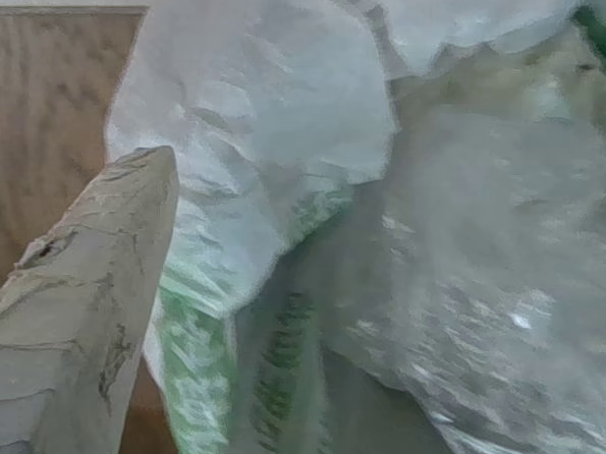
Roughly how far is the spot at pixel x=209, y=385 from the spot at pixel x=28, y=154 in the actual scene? 37.4 cm or so.
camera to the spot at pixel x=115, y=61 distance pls 45.2 cm, roughly.
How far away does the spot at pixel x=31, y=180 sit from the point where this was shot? That's 49.2 cm.
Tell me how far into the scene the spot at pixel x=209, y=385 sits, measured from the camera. Its depth is about 16.6 cm.
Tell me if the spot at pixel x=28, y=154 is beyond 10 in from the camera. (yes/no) yes
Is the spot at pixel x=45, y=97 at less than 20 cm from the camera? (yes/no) no
